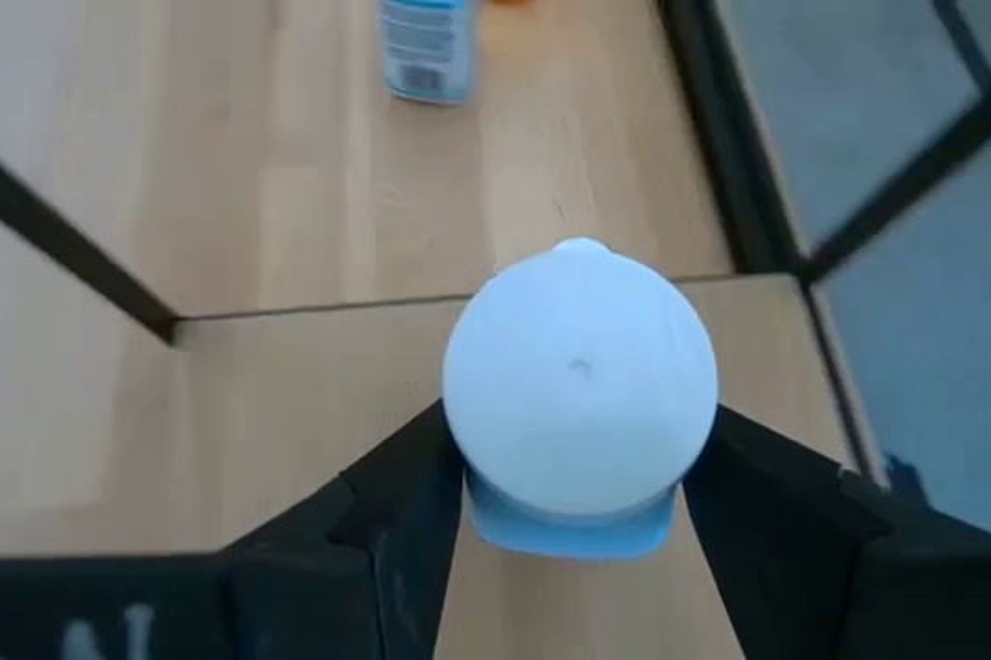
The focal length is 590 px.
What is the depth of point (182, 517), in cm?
15.7
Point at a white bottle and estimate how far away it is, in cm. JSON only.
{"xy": [423, 66], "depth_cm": 25.1}
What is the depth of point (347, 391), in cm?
17.3
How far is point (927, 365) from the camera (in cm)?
105.2
